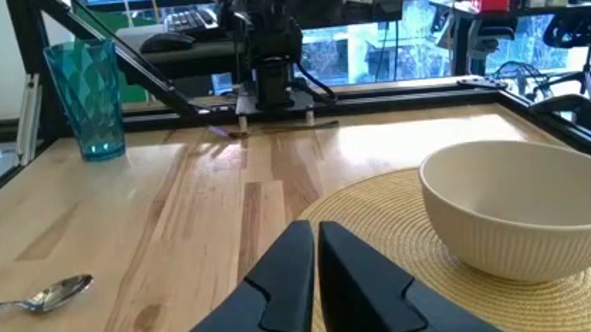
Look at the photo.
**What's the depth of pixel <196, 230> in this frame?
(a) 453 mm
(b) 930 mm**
a

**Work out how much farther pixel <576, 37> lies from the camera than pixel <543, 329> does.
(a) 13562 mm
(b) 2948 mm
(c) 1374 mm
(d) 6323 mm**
b

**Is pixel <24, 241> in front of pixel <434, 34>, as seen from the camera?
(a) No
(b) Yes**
b

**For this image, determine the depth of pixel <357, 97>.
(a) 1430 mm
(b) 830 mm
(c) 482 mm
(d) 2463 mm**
b

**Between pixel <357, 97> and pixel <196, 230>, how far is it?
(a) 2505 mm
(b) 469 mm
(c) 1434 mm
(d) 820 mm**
b

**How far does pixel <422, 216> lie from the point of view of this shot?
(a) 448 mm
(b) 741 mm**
a

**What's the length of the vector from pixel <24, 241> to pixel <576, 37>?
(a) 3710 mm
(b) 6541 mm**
a

